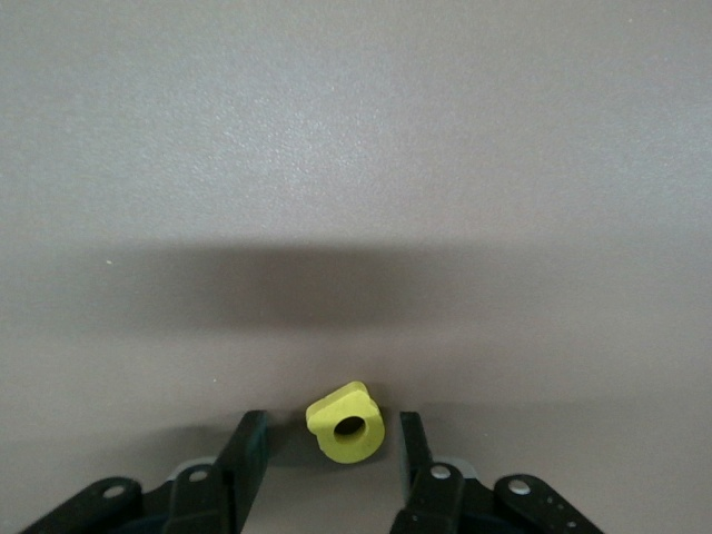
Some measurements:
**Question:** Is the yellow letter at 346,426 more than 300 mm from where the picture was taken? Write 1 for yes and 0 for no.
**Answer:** 0

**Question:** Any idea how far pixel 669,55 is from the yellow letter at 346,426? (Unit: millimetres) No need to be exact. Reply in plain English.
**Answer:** The distance from pixel 669,55 to the yellow letter at 346,426 is 182 mm.

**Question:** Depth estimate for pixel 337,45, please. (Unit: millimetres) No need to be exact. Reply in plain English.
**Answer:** The depth at pixel 337,45 is 142 mm.

